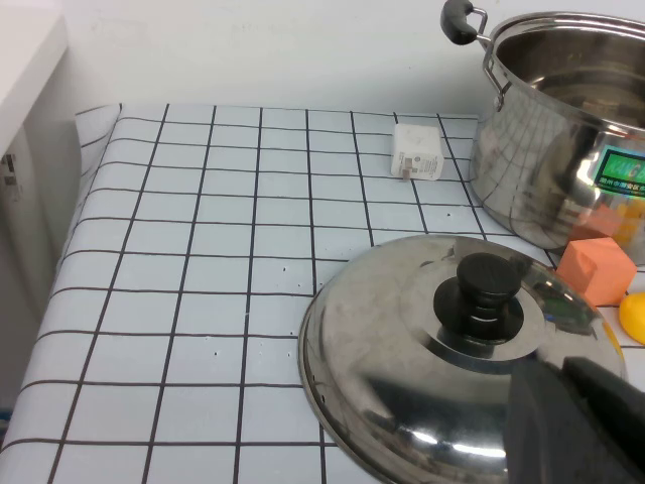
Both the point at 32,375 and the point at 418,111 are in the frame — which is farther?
the point at 418,111

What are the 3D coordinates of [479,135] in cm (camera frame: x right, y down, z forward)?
(14.4, -10.3, 54.9)

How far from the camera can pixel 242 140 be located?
615mm

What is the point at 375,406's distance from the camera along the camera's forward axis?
1.077 ft

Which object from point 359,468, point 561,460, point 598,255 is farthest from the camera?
point 598,255

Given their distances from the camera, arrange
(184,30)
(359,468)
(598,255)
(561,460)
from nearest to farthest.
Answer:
(561,460)
(359,468)
(598,255)
(184,30)

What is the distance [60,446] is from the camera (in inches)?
13.16

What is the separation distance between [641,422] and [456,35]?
1.516 feet

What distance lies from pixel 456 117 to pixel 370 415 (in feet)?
1.500

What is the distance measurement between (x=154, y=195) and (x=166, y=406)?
225 mm

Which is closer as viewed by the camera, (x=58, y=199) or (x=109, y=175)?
(x=109, y=175)

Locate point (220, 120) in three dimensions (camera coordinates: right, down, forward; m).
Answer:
(-0.104, -0.138, 0.644)

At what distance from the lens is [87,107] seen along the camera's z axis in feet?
2.215

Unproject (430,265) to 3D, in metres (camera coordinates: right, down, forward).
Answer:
(0.075, 0.010, 0.409)

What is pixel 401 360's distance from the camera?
0.345 meters

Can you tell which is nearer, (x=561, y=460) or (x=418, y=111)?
(x=561, y=460)

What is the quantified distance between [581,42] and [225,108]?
1.196ft

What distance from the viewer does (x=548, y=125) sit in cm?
46.3

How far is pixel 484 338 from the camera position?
1.159 ft

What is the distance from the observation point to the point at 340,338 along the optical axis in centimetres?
37.8

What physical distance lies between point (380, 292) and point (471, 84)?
0.384 meters

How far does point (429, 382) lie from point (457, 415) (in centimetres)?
2.3

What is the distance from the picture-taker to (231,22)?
2.060 ft
